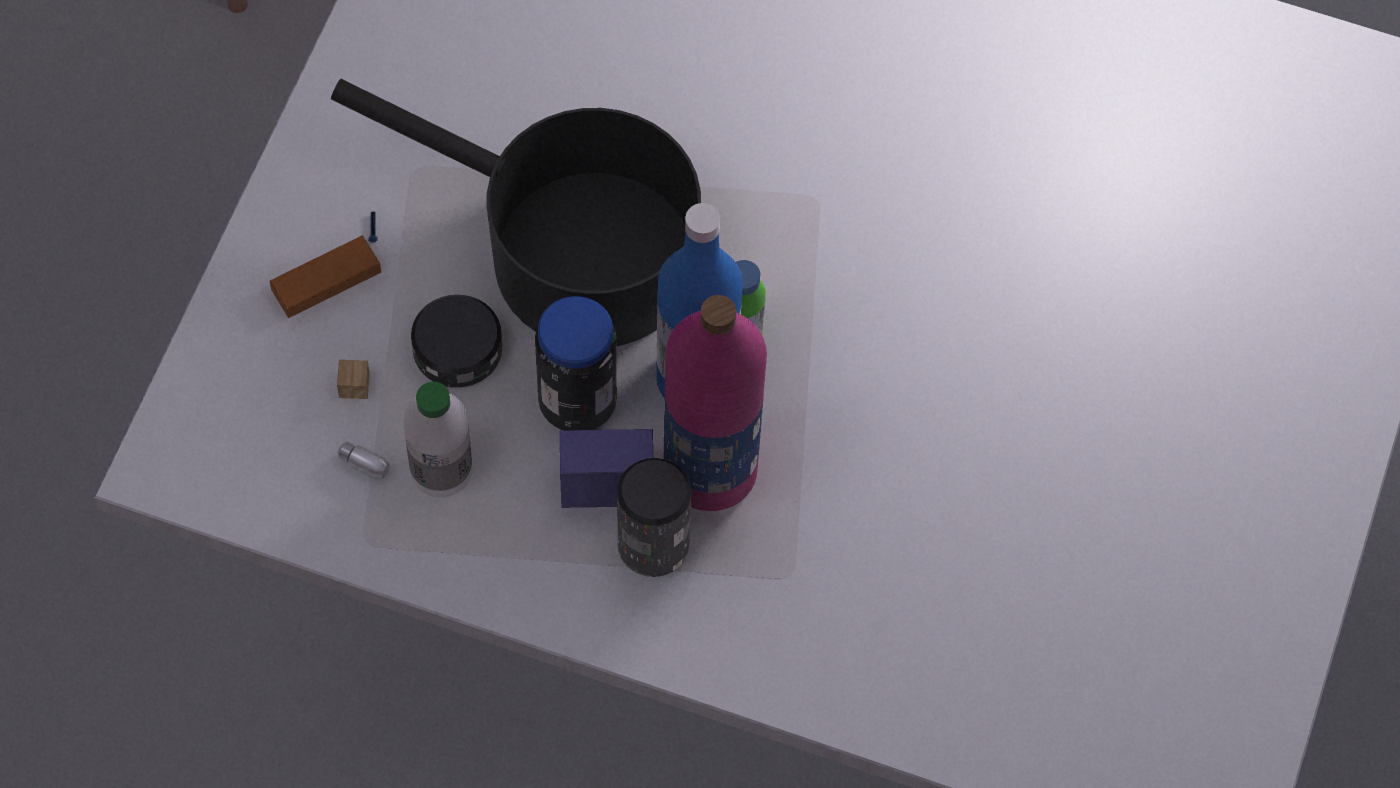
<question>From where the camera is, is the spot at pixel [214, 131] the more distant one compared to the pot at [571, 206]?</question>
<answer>Yes.</answer>
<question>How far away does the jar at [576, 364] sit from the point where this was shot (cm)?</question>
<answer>~296 centimetres.</answer>
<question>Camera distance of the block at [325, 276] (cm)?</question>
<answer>~313 centimetres.</answer>
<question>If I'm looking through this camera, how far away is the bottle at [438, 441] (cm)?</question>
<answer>~296 centimetres.</answer>
